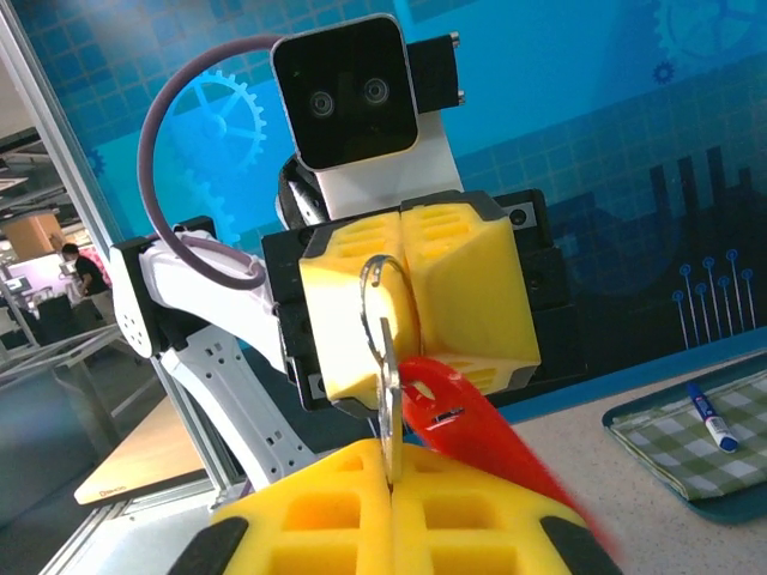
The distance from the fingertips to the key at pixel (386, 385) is 22 millimetres.
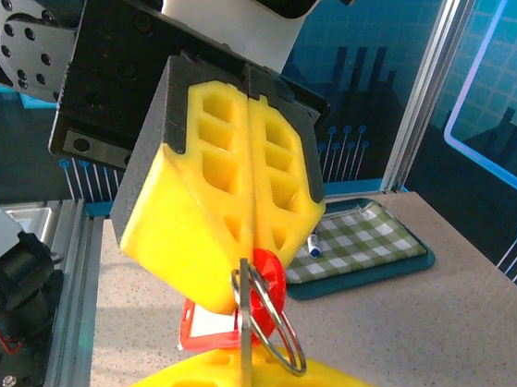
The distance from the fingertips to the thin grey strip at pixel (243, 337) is 27 millimetres.
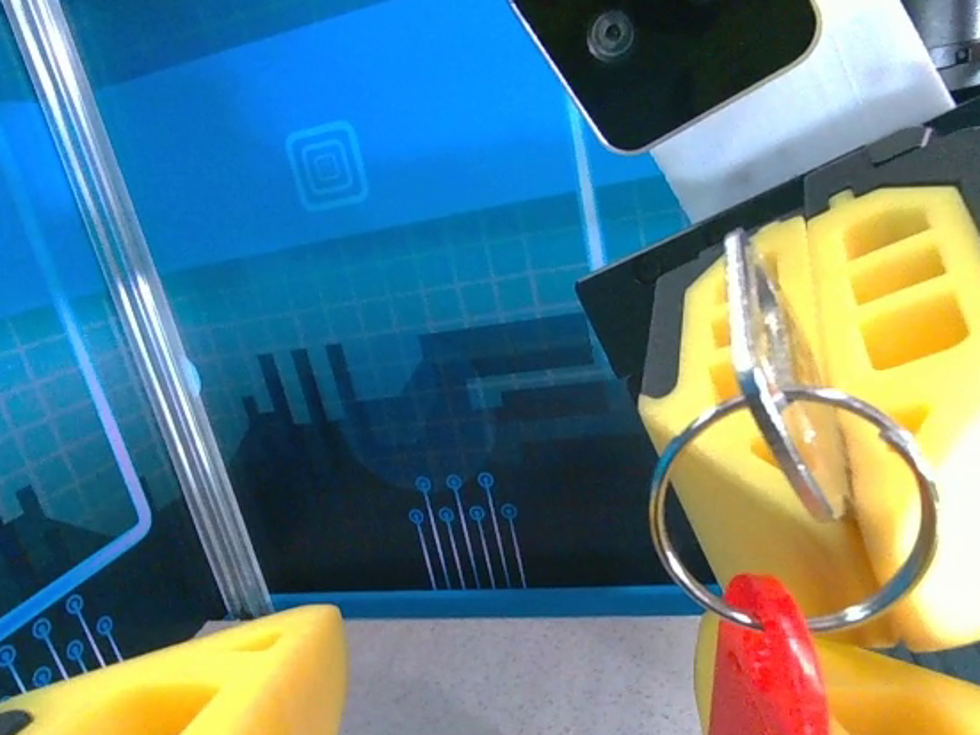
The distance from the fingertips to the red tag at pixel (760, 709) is 33 millimetres.
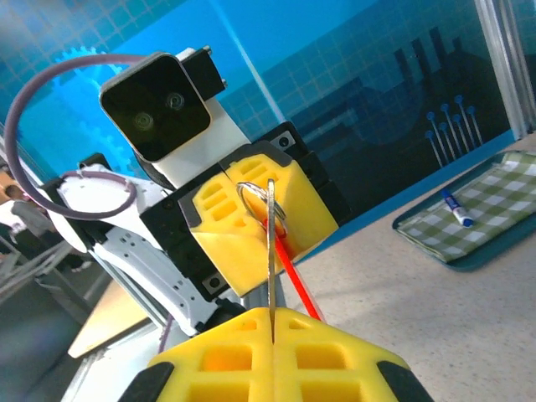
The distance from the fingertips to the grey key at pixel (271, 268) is 16 millimetres.
